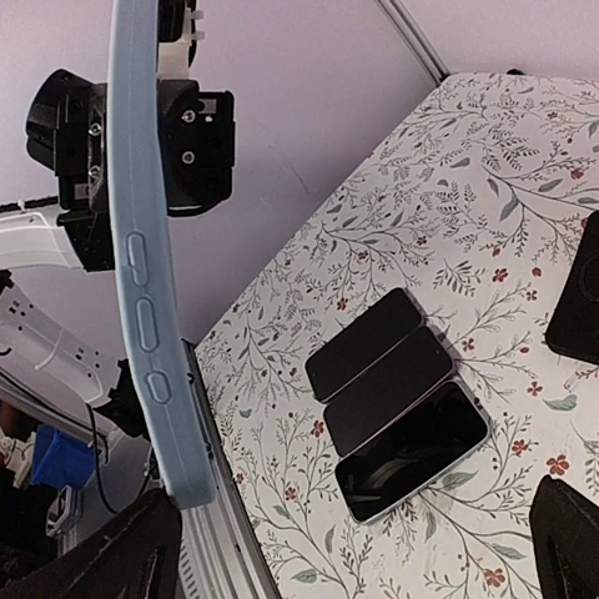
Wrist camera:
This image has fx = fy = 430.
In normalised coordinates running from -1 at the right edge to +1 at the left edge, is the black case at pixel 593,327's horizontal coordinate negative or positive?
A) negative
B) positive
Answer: A
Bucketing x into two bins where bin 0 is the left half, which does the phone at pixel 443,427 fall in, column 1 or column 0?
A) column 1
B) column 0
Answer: A
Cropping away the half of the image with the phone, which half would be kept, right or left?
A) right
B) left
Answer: B
